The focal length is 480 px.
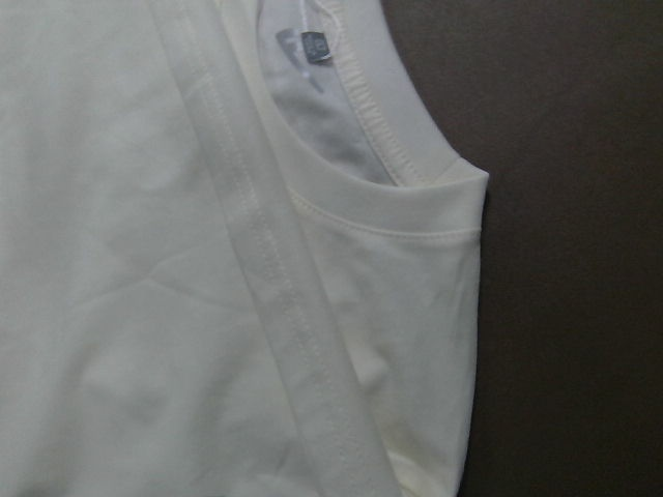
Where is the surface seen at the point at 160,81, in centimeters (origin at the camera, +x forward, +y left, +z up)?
(24.2, 8.7, 8.4)

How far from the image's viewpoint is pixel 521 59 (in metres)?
0.20

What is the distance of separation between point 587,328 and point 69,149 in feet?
0.87

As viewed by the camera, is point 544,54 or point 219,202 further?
point 219,202

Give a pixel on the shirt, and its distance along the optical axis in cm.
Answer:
[124, 258], 24.2 cm

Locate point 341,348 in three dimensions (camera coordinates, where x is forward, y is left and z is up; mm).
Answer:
(209, -4, -44)

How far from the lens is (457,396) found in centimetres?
19.5

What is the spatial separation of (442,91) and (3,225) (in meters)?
0.24

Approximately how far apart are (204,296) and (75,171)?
101mm

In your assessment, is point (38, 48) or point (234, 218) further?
point (38, 48)

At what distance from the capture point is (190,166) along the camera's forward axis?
23.4 cm

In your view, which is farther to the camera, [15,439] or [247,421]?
[15,439]

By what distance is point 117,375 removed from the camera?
23.9 cm

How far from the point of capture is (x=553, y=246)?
0.19 meters

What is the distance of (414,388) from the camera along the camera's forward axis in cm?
19.9

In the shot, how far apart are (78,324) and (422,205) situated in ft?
0.61

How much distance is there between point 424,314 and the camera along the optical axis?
0.658 ft

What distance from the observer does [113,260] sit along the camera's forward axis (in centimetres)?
24.3
